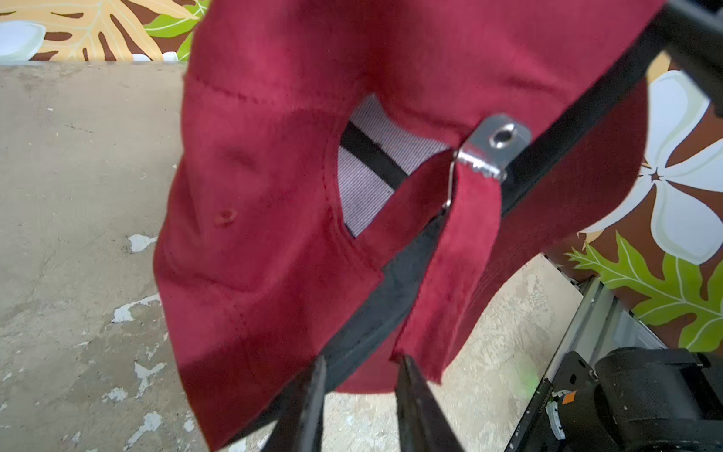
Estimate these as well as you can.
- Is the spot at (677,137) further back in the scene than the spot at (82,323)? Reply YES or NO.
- YES
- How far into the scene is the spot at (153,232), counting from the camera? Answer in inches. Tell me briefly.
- The depth of the spot at (153,232) is 12.8 inches.
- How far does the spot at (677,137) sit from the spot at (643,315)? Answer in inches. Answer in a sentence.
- A straight line from the spot at (643,315) to the spot at (677,137) would be 11.6 inches long.
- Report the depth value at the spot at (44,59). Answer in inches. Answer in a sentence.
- The camera is separated from the spot at (44,59) by 17.1 inches.
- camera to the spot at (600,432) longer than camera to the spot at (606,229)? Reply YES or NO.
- NO
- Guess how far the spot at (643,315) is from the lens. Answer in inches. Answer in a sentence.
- Looking through the camera, the spot at (643,315) is about 20.7 inches away.
